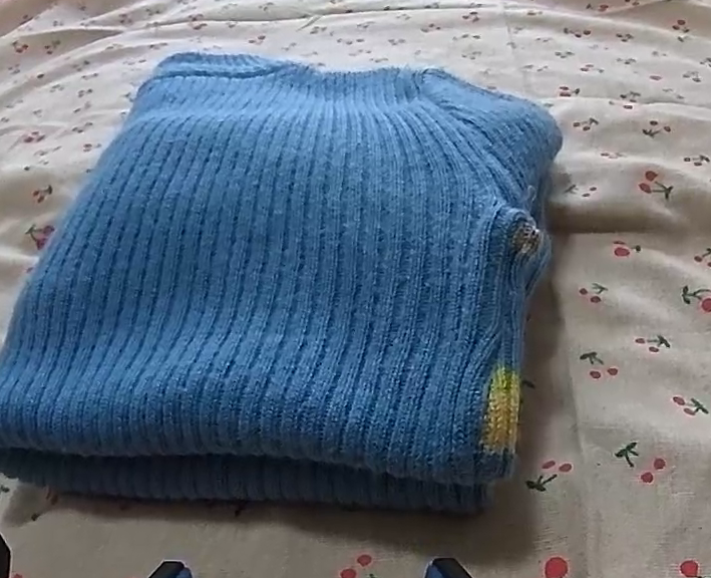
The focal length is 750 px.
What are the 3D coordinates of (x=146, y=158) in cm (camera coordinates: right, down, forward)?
(-7.6, -5.0, 26.8)

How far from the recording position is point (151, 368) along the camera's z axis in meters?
0.208

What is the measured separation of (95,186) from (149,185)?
0.96 inches

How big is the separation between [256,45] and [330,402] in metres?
0.409

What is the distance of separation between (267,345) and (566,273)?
129 mm

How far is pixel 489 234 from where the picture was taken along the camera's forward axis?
0.671 ft

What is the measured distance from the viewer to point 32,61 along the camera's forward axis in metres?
0.570

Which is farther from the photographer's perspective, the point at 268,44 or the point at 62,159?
the point at 268,44

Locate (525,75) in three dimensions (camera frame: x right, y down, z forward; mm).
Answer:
(100, -126, 420)

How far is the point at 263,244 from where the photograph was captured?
9.07 inches

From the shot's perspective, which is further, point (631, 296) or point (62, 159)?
point (62, 159)

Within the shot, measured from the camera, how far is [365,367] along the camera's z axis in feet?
0.638

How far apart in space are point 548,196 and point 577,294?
5.5 centimetres

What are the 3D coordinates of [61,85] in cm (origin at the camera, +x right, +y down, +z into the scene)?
(-20.9, -15.3, 50.2)

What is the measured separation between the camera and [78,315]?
227mm

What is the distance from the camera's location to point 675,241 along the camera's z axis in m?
0.290

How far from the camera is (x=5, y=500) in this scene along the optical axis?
224mm

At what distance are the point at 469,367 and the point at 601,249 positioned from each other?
0.129 meters

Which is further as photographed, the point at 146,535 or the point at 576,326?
the point at 576,326

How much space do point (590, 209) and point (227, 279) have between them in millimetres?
156

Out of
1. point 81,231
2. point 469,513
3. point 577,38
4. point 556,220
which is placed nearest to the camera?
point 469,513

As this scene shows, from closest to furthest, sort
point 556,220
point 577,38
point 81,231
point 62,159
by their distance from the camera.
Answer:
point 81,231 → point 556,220 → point 62,159 → point 577,38

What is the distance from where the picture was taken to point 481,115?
26.2 cm
